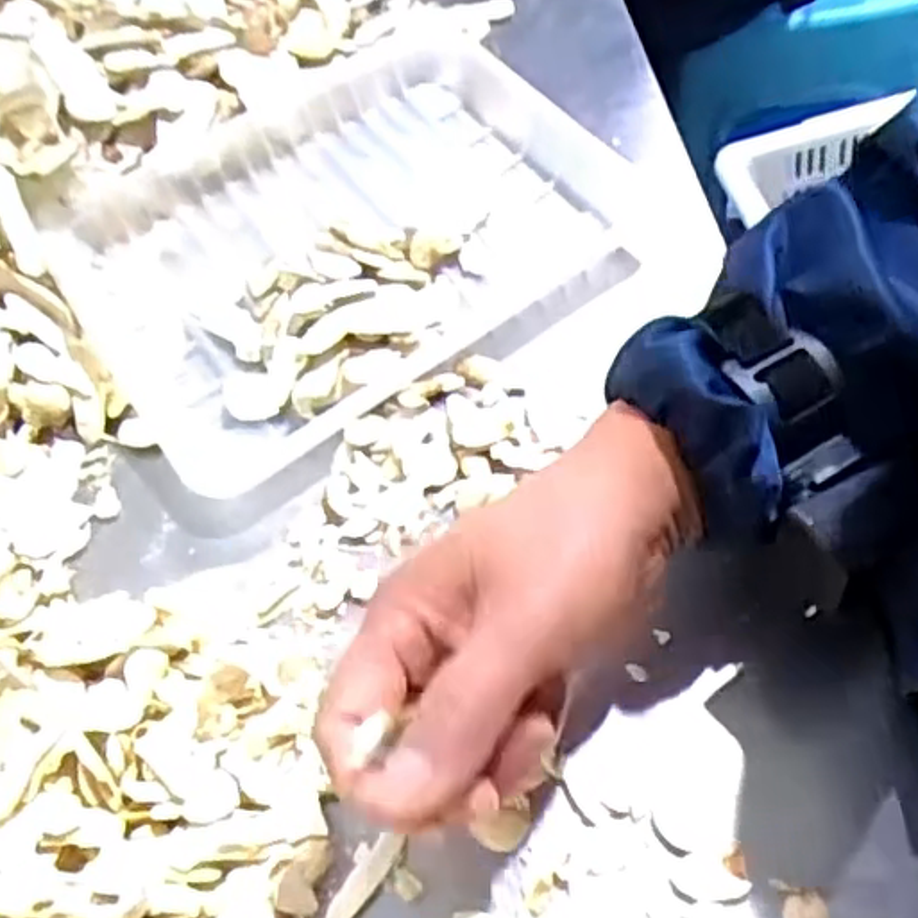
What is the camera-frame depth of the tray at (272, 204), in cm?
52.1
